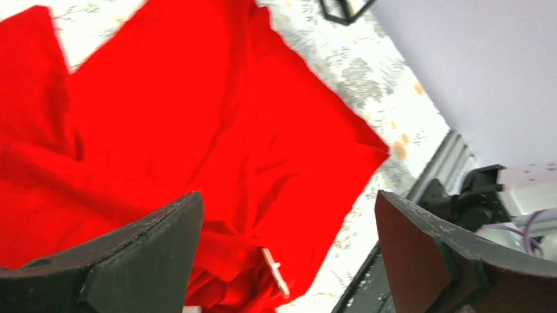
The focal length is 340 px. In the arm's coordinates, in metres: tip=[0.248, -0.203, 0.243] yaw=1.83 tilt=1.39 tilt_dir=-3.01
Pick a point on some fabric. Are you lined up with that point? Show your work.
Fabric: pixel (174, 119)
Where the gripper would land if it went straight down: (156, 267)
Gap right in the picture ≈ -0.011 m, after correcting for the viewing angle (in raw pixels, the point is right of the landing spot)
Gap up in the picture ≈ 0.163 m
Picture right, in the arm's axes = (cos(yaw), sin(yaw)) = (cos(1.83), sin(1.83)) = (-0.256, 0.967)
Picture up, in the arm's axes = (-sin(yaw), cos(yaw)) = (-0.967, -0.256)
Move = gap right × picture right + gap up × picture up = -0.011 × (-0.256, 0.967) + 0.163 × (-0.967, -0.256) = (-0.155, -0.052) m
Target = tip + move = (0.248, -0.203) + (-0.155, -0.052) = (0.093, -0.255) m
Distance to move = √((-0.155)² + (-0.052)²) = 0.163 m
Lined up (within 0.02 m)? 0.163 ≥ 0.02, so no
